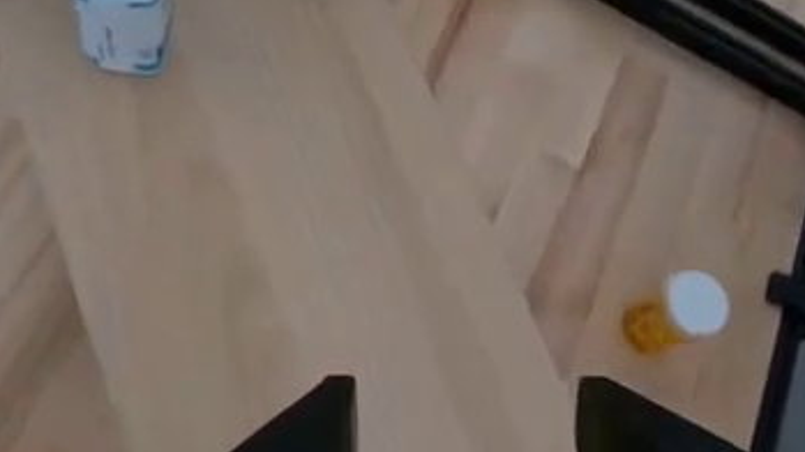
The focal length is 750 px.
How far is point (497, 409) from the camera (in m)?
0.352
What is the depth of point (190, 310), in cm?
33.0
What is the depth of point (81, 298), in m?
0.321
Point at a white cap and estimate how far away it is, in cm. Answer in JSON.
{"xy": [695, 294], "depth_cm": 49.5}
